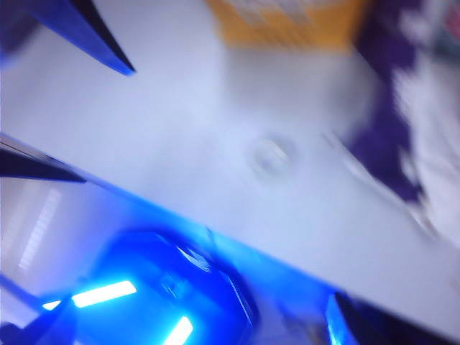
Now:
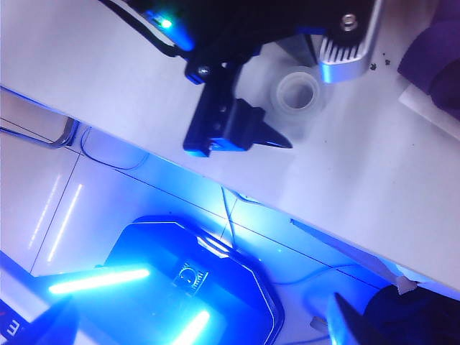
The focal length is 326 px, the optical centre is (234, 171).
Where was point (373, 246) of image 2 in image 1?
[321, 274]
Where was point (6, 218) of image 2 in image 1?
out of view
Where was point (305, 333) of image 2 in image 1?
[279, 332]
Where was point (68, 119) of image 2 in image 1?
hidden
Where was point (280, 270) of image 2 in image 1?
[256, 276]
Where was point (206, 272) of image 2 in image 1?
[188, 281]
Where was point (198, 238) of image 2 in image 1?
[180, 248]
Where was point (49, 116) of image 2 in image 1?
hidden
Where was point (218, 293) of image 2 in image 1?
[199, 300]
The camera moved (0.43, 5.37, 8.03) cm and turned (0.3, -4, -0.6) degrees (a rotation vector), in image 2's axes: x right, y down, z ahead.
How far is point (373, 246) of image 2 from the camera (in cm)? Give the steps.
In image 1: (321, 274)
Lens distortion: small
With the camera's turn undone = (321, 274) rotated by (-0.3, 4, 0.6) degrees = (345, 279)
Disparity in y = 279 − 246 = 33 px
Pixels from centre = 279 − 171 = 108 px
Depth = (focal length × move down − pixels from centre × move ahead) ÷ disparity = (326 × 5.37 − 108 × 8.03) ÷ 33 = (1750.62 − 867.24) ÷ 33 = 883.38 ÷ 33 = 26.8 cm
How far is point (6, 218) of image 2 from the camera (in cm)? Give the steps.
In image 1: out of view, so can't triangulate
Depth by eye ≈ 122.9 cm
